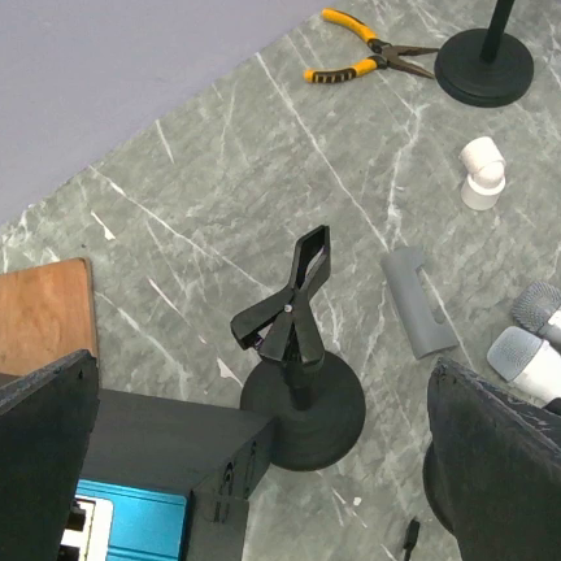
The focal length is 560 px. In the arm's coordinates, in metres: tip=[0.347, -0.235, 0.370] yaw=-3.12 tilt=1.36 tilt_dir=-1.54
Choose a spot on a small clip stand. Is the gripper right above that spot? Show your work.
Small clip stand: at (304, 387)
Going straight down, the gripper lands at: (299, 514)
Offset right in the image ≈ 0.006 m
Offset up in the image ≈ 0.088 m
Image right, in the arm's axes = (cos(yaw), sin(yaw)) = (cos(-3.12), sin(-3.12)) = (-1.000, -0.022)
Image up, in the arm's axes = (-sin(yaw), cos(yaw)) = (0.022, -1.000)
Move = offset right × image right + offset up × image up = 0.006 × (-1.000, -0.022) + 0.088 × (0.022, -1.000) = (-0.004, -0.088) m
Target = tip + move = (0.347, -0.235) + (-0.004, -0.088) = (0.343, -0.323) m
Distance to move = √((-0.004)² + (-0.088)²) = 0.088 m
Lined up (within 0.02 m)? 0.088 ≥ 0.02, so no
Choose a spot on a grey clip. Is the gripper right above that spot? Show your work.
Grey clip: at (430, 334)
Going straight down, the gripper lands at: (299, 514)
Offset right in the image ≈ 0.117 m
Offset up in the image ≈ 0.149 m
Image right, in the arm's axes = (cos(yaw), sin(yaw)) = (cos(-3.12), sin(-3.12)) = (-1.000, -0.022)
Image up, in the arm's axes = (-sin(yaw), cos(yaw)) = (0.022, -1.000)
Move = offset right × image right + offset up × image up = 0.117 × (-1.000, -0.022) + 0.149 × (0.022, -1.000) = (-0.114, -0.152) m
Target = tip + move = (0.347, -0.235) + (-0.114, -0.152) = (0.233, -0.387) m
Distance to move = √((-0.114)² + (-0.152)²) = 0.190 m
Lined up (within 0.02 m)? 0.190 ≥ 0.02, so no
